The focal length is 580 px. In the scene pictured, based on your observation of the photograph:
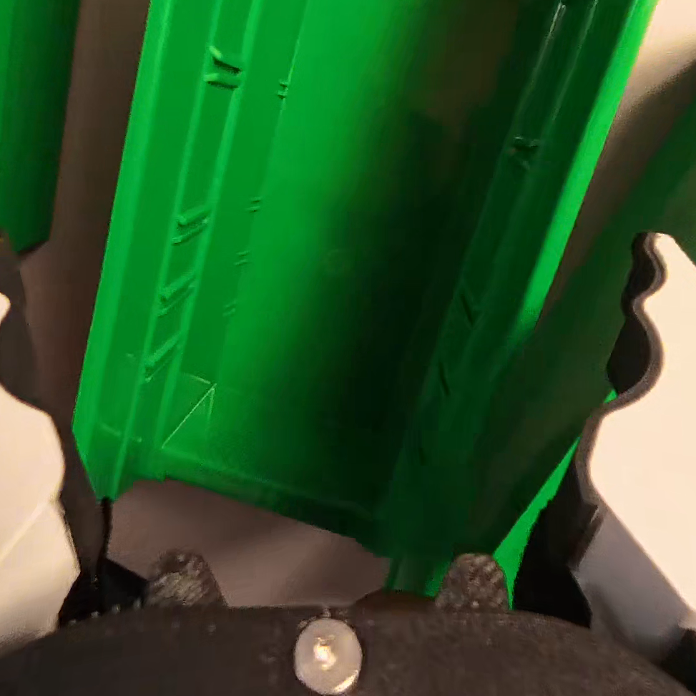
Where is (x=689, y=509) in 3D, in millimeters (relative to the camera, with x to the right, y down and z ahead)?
(40, 18, 73)

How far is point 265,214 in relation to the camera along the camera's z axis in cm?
23.2

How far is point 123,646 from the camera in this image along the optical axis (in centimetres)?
5.5

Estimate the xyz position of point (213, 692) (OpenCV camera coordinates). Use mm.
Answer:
(-11, 28, 53)

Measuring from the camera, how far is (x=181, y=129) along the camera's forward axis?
143 millimetres

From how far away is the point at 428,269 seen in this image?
9.15 inches

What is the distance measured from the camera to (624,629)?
0.071m

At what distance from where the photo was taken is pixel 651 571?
0.067 metres

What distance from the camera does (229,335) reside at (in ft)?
0.830

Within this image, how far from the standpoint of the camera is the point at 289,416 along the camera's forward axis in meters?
0.254

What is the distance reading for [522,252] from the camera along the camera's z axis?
0.464 ft

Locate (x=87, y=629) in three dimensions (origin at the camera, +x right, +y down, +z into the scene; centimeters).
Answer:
(-2.4, 2.4, 5.6)
